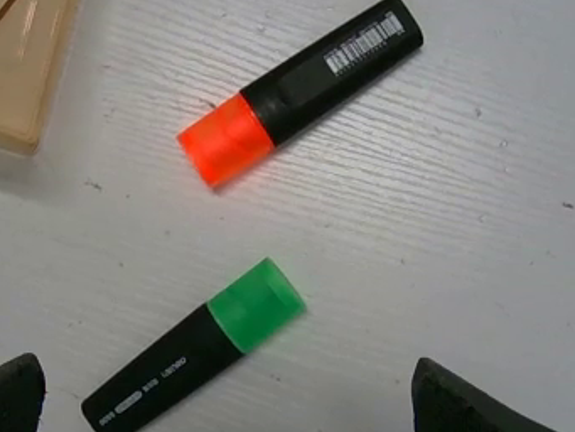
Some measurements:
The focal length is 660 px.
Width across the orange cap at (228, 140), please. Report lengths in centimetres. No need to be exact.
Approximately 3cm.
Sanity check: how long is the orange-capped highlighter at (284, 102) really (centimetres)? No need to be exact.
10cm end to end.
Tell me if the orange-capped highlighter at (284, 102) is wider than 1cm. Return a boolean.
True
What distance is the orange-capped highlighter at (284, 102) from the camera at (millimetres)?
Around 261mm.
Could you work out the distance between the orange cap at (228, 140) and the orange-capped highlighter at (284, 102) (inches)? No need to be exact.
1in or so.
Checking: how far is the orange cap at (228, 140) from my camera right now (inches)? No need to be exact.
Close to 10in.
